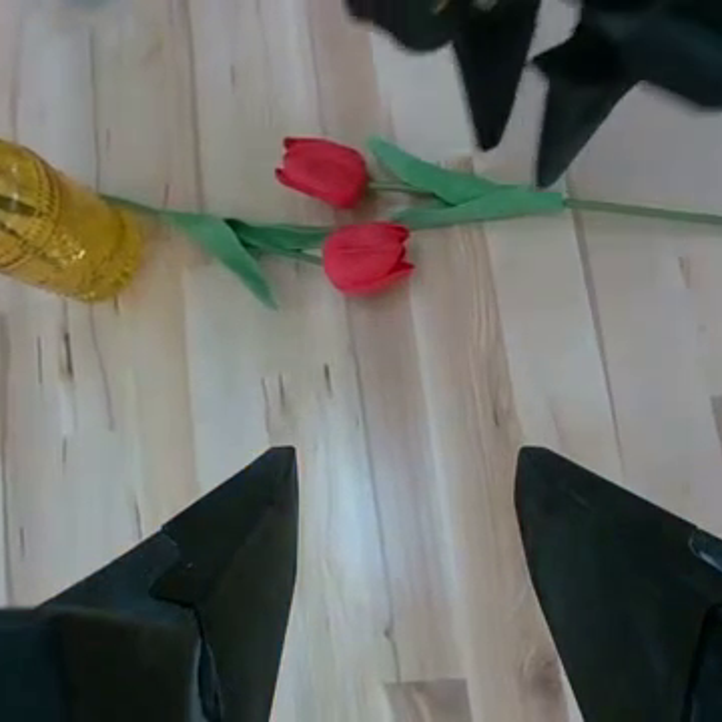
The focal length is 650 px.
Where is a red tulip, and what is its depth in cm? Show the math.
Location: (325, 169)
Edge pixels: (286, 158), (366, 185)
Span in pixels = sqrt((366 - 286)**2 + (185 - 158)**2) = 84 px
Physical span ~ 4.4 cm
Depth = focal length * physical span / span in pixels = 650 * 4.4 / 84 = 34.0 cm
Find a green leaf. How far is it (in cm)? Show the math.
Location: (512, 201)
Edge pixels: (393, 217), (563, 197)
Span in pixels = sqrt((563 - 393)**2 + (217 - 197)**2) = 171 px
Physical span ~ 8.7 cm
Depth = focal length * physical span / span in pixels = 650 * 8.7 / 171 = 33.1 cm
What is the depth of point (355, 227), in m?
0.331
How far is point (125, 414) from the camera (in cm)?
38.0
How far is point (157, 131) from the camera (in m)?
0.403
